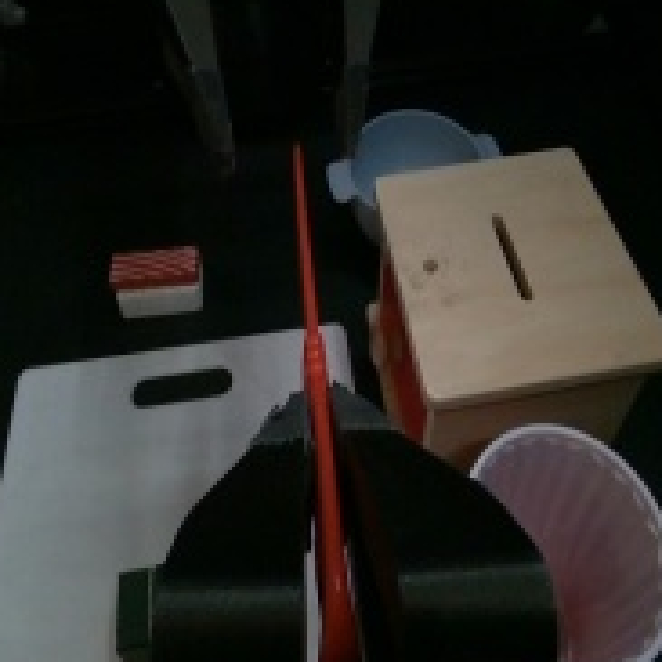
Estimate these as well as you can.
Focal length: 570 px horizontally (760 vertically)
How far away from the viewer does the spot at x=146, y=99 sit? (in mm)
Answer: 604 mm
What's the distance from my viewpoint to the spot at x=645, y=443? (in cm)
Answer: 42.5 cm
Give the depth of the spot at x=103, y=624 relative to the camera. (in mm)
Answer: 347 mm
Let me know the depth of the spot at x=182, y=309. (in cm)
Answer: 47.1 cm
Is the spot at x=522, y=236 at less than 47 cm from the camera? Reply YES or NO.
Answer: YES
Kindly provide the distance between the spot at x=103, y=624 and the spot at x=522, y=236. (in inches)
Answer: 12.8 in
